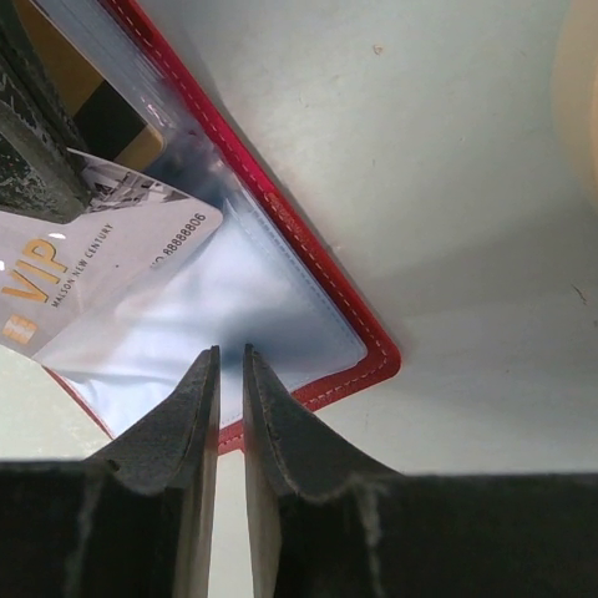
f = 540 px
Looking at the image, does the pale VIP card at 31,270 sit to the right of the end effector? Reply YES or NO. NO
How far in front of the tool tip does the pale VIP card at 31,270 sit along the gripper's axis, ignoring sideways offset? Approximately 16 millimeters
